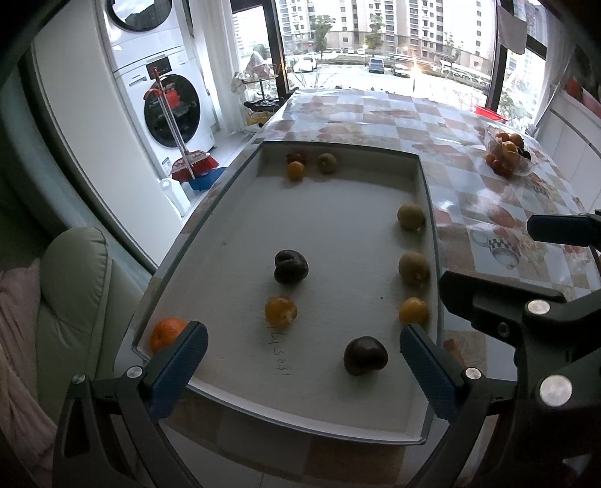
Query: depth from camera for the spot at (x=393, y=392)
Answer in a sentence.
Result: The distance from the camera to the spot at (x=393, y=392) is 134 mm.
Query: Find the depth of the spot at (x=217, y=380). Answer in a sentence.
Result: From where the picture was taken, the spot at (x=217, y=380) is about 149 mm away.
Query: distance from camera to the spot at (x=145, y=235)? Answer in a sentence.
Result: The distance between the lens and the spot at (x=145, y=235) is 809 mm.
Query: Determine whether the spot at (x=336, y=290) is positioned at a distance of less than 80 mm from the camera. Write 1 for yes and 0 for no.
Result: 0
